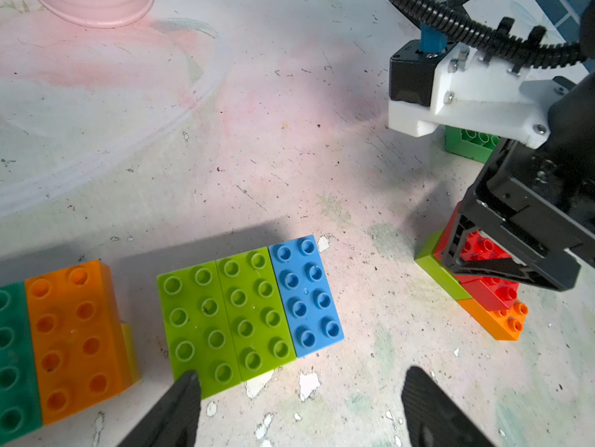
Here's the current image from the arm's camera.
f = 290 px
To pass between the orange brick at (x=80, y=350) and the blue brick at (x=304, y=289) without going around either, which side of the blue brick at (x=304, y=289) should the fingers skim past, right or left?
Left
If a sheet were pulled sideways across the picture so it covered the orange brick at (x=80, y=350) before the blue brick at (x=304, y=289), which side would it come from, right or left?
Left
